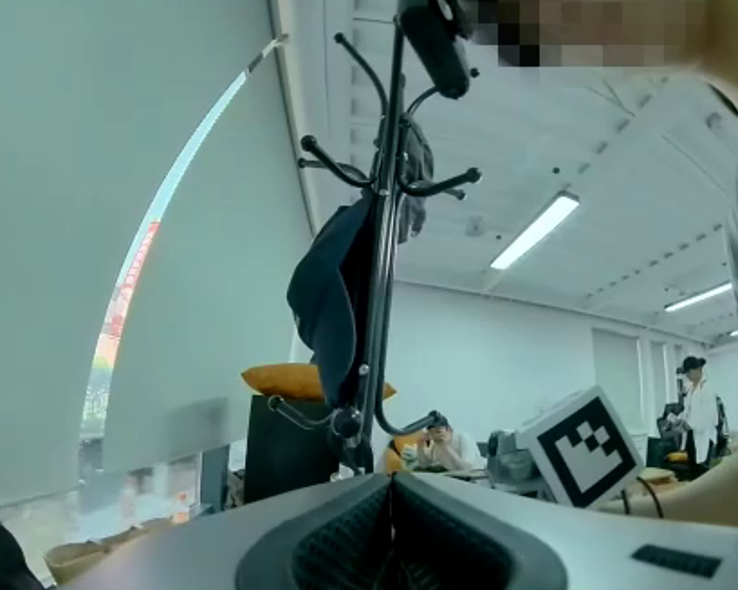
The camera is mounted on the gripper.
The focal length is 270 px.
[request] Need depth of point (x=502, y=405) from the camera. In m, please.
[reply] 3.10 m
[request] Camera-to-point (x=531, y=345) range? In m, please.
[reply] 3.47 m
[request] Seen from the camera, which is farther off, point (x=408, y=130) or point (x=601, y=477)?
[reply] Point (x=408, y=130)
